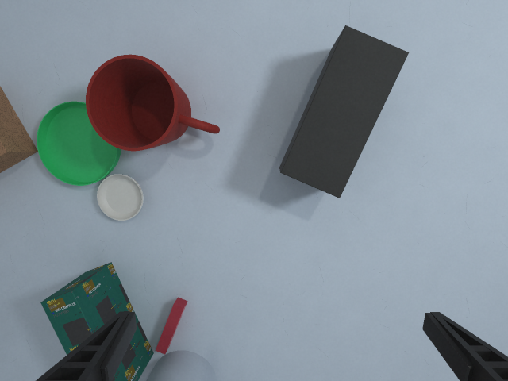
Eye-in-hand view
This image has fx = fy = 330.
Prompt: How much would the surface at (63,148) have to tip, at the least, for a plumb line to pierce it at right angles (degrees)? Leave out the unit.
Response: 0

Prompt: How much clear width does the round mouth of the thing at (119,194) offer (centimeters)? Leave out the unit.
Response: 6

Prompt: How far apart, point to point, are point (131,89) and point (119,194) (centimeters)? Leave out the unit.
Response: 14

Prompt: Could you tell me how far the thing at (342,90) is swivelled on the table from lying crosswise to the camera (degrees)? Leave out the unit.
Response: 67

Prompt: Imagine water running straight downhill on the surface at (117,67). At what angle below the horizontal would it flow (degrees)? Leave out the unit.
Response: 86

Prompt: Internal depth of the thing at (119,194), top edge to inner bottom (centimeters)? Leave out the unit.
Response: 1

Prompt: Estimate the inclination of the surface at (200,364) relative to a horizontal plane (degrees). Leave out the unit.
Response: 89

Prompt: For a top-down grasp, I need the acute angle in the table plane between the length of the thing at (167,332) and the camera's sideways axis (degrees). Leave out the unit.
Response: 68

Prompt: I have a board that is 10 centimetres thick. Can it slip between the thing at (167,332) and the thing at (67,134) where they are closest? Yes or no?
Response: yes

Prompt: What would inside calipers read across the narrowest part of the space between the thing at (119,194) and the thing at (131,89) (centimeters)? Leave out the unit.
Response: 5

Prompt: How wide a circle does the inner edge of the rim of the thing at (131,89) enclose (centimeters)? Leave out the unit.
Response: 9

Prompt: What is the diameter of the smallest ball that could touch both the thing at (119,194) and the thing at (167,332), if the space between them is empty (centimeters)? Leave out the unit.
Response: 13

